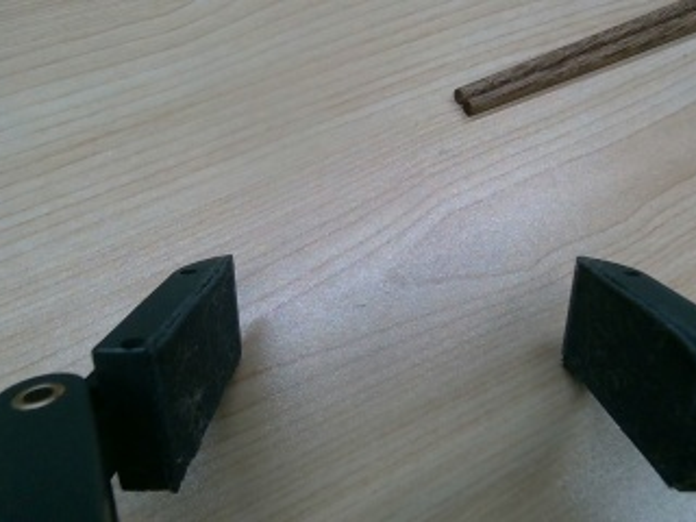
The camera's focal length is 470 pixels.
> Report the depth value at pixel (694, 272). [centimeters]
about 11.5cm
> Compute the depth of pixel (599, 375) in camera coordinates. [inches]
about 3.2in
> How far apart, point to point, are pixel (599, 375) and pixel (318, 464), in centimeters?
about 5.6cm
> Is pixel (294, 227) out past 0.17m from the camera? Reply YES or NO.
NO
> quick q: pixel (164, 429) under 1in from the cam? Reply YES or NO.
NO
